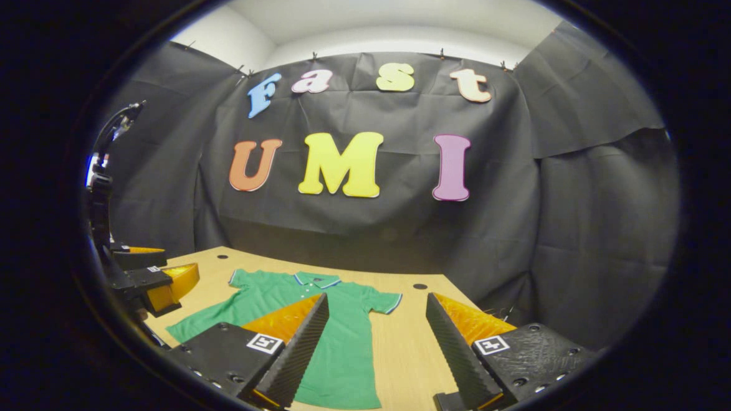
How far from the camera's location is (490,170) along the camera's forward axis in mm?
708

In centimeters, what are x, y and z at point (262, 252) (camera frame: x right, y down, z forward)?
(-50.6, 25.5, 85.7)

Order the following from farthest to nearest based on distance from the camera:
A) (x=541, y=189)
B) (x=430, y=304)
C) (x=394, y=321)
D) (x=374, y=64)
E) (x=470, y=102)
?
(x=374, y=64) > (x=470, y=102) > (x=541, y=189) > (x=394, y=321) > (x=430, y=304)

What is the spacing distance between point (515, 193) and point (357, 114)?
0.819m

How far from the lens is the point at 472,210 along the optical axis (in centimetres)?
72.6

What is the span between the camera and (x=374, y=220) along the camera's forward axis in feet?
2.573

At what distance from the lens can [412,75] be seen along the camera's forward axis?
0.836 meters

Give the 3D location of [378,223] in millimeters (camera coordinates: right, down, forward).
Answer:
(51, 80, 783)

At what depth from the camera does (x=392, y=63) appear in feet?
2.836

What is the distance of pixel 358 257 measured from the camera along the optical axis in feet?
2.677

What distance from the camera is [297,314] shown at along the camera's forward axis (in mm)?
107

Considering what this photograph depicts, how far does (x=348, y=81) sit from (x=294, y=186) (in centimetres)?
70.9

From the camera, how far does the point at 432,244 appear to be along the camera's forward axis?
776 millimetres

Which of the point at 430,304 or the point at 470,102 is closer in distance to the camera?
the point at 430,304

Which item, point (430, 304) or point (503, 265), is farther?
point (503, 265)

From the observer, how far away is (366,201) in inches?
31.48

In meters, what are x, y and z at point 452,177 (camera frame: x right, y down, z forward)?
(0.337, -0.125, 0.722)

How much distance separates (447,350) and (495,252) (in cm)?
78.2

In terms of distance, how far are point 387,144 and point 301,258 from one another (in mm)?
684

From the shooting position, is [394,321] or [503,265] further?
[503,265]

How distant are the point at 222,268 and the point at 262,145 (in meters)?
0.702

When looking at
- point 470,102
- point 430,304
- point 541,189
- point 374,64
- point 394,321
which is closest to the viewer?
point 430,304

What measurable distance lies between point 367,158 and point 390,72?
2.035ft
